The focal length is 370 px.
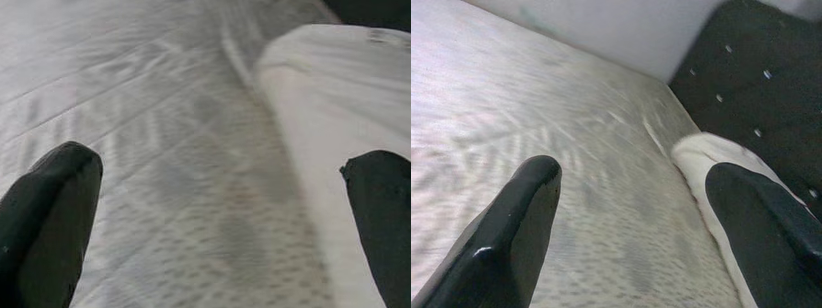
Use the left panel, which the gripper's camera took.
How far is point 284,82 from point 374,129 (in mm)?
191

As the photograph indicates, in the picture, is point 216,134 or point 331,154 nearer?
point 331,154

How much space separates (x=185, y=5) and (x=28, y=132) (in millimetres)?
591

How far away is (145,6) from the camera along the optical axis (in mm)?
993

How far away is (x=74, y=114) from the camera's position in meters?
0.657

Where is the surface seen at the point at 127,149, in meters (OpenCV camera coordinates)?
(-0.128, -0.008, 0.607)

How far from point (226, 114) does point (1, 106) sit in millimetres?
407

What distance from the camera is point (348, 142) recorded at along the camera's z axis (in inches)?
18.12

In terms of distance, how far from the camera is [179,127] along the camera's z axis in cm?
65.8

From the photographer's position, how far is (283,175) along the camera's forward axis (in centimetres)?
60.1

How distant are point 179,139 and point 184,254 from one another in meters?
0.219

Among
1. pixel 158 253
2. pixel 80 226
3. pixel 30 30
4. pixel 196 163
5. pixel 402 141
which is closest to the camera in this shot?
pixel 80 226

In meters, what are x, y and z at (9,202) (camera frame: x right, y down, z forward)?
(-0.036, 0.009, 0.067)

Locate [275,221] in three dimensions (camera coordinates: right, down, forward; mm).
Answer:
(99, 95, 537)

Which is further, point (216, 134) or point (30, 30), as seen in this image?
point (30, 30)

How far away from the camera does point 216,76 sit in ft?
2.582

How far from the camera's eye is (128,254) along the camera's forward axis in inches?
18.65

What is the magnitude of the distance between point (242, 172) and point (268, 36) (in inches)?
18.36

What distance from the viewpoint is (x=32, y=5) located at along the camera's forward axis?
95.6cm

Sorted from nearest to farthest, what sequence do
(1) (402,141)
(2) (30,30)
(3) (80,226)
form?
(3) (80,226) < (1) (402,141) < (2) (30,30)

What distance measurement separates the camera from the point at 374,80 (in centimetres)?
51.6

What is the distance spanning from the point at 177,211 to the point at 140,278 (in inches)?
4.34

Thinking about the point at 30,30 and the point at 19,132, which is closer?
the point at 19,132
